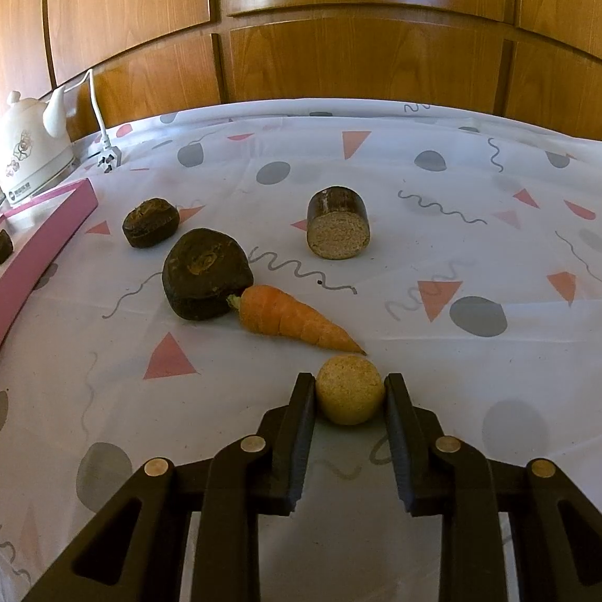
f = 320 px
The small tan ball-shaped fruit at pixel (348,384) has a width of 2.4 centimetres.
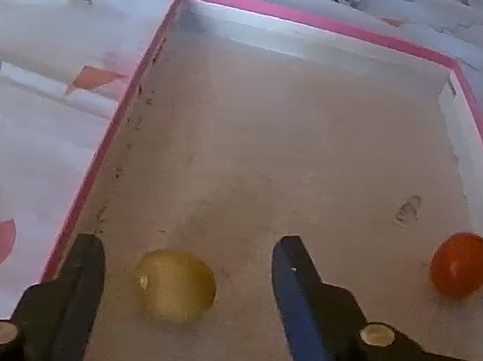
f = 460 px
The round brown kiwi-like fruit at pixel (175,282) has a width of 2.6 centimetres.
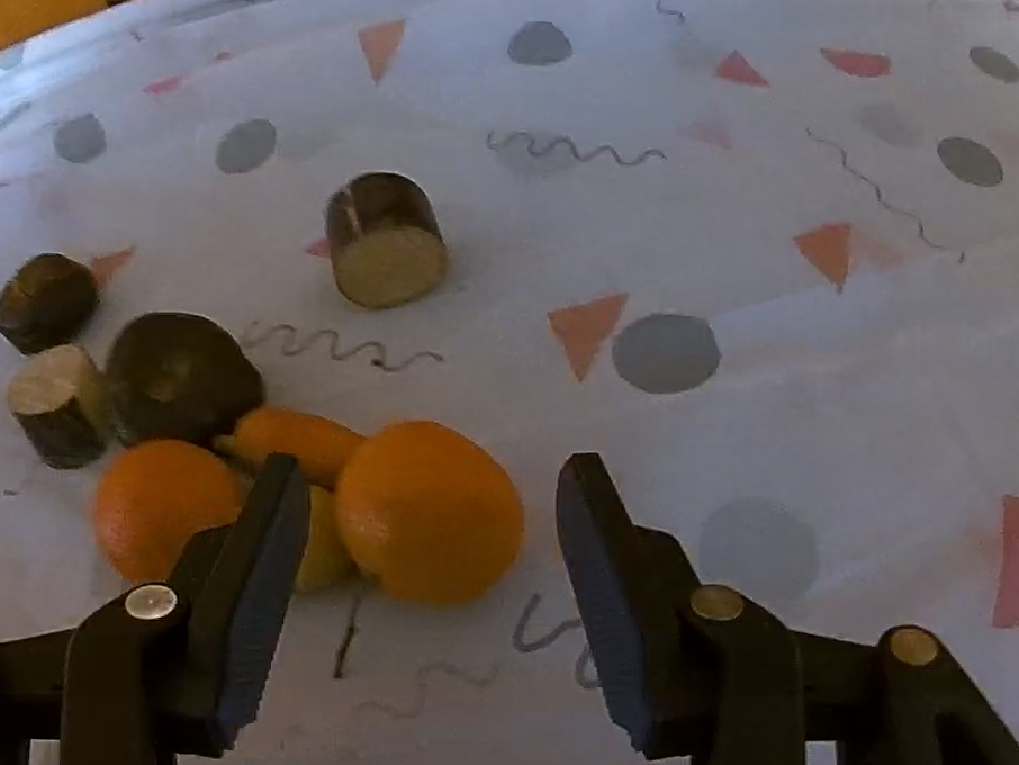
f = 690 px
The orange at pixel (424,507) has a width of 3.9 centimetres.
